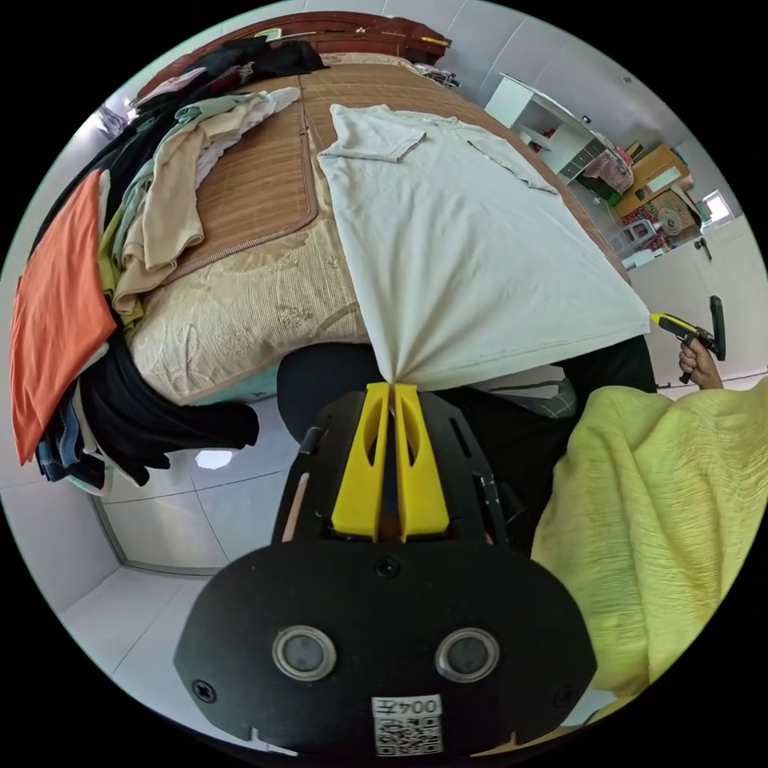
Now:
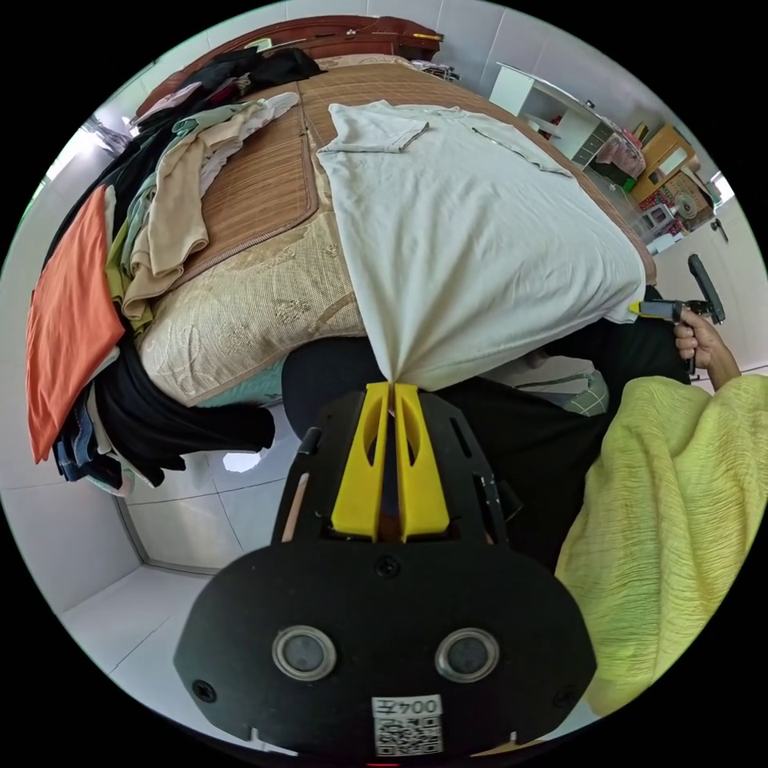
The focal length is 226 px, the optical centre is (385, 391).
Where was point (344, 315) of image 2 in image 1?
[343, 324]
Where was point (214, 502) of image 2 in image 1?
[191, 500]
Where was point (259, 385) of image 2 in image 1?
[249, 384]
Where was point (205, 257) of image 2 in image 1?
[200, 253]
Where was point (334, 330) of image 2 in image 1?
[333, 336]
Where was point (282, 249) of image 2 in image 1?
[284, 254]
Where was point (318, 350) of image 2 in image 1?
[315, 355]
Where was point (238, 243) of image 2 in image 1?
[235, 242]
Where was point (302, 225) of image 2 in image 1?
[303, 230]
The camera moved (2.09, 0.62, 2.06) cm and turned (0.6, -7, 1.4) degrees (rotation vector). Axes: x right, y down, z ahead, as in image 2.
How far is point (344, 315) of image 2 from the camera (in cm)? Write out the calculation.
In image 1: (343, 324)
Lens distortion: small
Without the rotation = (343, 324) rotated by (-0.6, 7, -1.4) degrees = (370, 328)
Parallax in x = 370 − 344 = 26 px
Pixels from centre = 370 − 385 = -15 px
Depth = (focal length × move right − pixels from centre × move ahead) / parallax = (226 × 2.09 − (-15) × 2.06) / 26 = (472.34 − (-30.9)) / 26 = 503.24 / 26 = 19.4 cm
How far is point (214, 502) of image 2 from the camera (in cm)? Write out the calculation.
In image 1: (191, 500)
Lens distortion: too large to triangulate
Depth by eye ≈ 68.6 cm
